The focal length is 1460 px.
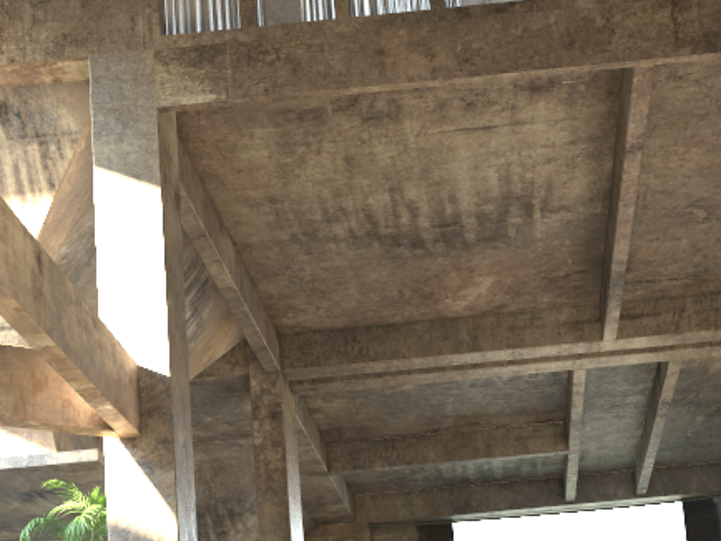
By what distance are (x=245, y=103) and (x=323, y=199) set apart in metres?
3.29

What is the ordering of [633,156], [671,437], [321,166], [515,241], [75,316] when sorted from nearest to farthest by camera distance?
[75,316]
[633,156]
[321,166]
[515,241]
[671,437]

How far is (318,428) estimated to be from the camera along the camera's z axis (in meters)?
25.1

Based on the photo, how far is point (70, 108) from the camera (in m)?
14.9

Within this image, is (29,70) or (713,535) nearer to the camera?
(29,70)

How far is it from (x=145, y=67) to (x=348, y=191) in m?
3.50

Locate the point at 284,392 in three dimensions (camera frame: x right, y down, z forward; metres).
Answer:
(-1.08, 1.71, 21.00)

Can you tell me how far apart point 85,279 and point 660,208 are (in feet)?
22.3

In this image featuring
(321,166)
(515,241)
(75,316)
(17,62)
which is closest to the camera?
(75,316)

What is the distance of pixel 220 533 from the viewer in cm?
2556

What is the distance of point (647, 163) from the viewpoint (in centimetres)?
1689

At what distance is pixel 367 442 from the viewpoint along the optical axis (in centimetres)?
2595

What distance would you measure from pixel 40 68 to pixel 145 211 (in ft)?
6.05

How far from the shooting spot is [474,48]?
14027mm

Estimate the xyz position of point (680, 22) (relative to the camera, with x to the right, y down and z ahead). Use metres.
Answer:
(2.92, -2.22, 13.89)

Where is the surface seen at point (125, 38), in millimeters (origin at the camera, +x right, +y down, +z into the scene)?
(-2127, -2045, 14475)

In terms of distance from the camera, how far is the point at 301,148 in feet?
53.2

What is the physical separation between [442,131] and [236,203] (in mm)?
2692

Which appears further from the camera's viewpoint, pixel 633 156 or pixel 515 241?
pixel 515 241

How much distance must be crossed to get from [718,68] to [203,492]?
13185mm

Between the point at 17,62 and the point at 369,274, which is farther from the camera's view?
the point at 369,274

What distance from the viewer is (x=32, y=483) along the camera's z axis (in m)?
15.8

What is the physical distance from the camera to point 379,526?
29463mm
